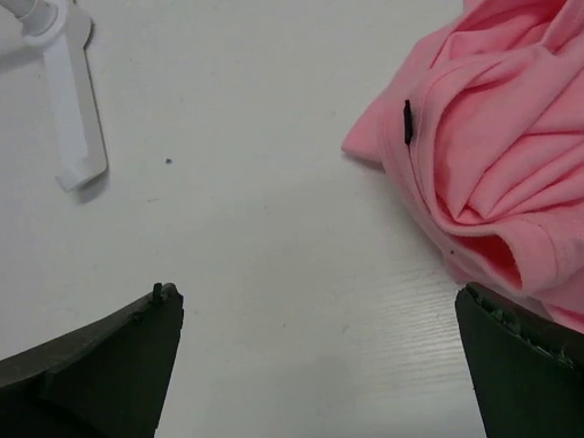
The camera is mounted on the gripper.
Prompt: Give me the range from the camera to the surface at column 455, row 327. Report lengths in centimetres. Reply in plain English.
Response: The range from the camera to the surface at column 455, row 327 is 24.2 centimetres.

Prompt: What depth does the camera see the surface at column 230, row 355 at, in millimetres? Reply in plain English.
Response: In camera coordinates, the surface at column 230, row 355 has a depth of 285 millimetres.

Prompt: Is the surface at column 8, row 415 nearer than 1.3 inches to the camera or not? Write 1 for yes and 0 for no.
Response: 0

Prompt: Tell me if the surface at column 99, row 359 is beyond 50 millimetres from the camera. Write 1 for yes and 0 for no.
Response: 1

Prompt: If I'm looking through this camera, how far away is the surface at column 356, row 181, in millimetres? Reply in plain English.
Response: The camera sees the surface at column 356, row 181 at a depth of 291 millimetres.

